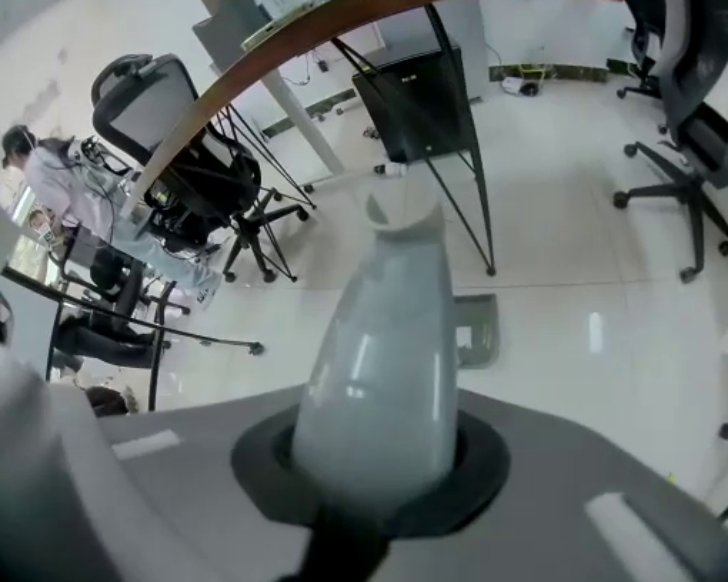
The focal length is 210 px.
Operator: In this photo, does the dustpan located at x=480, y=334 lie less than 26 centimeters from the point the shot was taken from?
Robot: No.
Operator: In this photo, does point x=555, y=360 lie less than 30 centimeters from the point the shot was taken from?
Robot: No.
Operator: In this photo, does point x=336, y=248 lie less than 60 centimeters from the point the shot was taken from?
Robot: No.
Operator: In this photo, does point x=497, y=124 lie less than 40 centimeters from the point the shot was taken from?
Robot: No.
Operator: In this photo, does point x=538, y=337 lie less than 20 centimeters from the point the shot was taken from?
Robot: No.
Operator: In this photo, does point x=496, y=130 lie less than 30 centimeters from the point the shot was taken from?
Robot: No.
